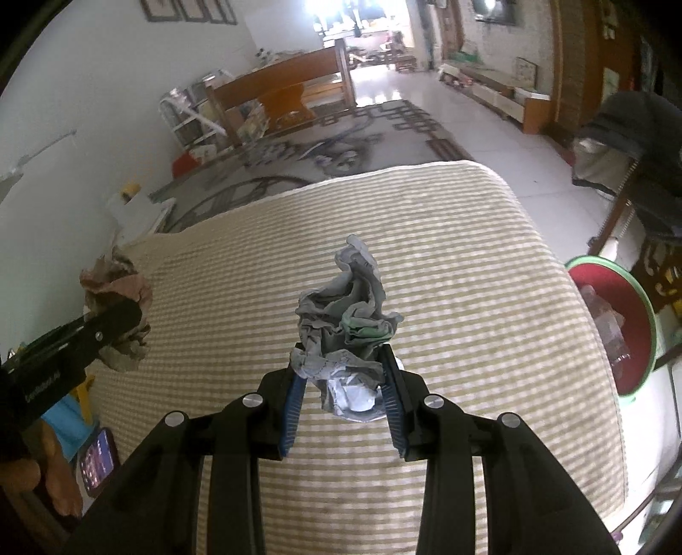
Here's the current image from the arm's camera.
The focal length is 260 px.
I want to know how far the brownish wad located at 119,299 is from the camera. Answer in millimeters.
123
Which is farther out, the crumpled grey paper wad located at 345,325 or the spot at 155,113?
spot at 155,113
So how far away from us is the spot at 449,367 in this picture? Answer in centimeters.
20.5
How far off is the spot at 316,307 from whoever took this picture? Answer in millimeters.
120
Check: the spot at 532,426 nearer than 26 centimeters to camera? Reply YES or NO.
YES
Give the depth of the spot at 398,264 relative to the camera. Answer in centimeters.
27.6
